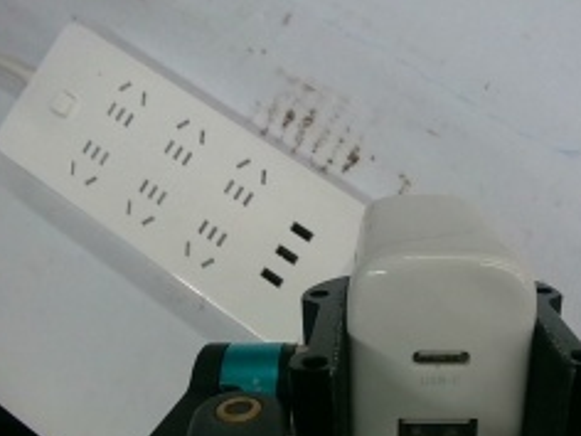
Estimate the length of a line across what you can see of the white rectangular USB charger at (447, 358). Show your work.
Actual size ≈ 2.9 cm
Endpoints: (353, 358), (528, 358)
Size in pixels = 528 - 353 = 175 px
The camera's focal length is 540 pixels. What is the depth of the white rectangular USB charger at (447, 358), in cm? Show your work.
Depth = focal length * actual size / size in pixels = 540 * 2.9 / 175 = 8.9 cm
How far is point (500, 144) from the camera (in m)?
0.292
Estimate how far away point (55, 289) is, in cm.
32.3
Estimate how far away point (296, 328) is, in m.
0.271
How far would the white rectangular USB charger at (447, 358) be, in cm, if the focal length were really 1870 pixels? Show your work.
Depth = focal length * actual size / size in pixels = 1870 * 2.9 / 175 = 31.0 cm
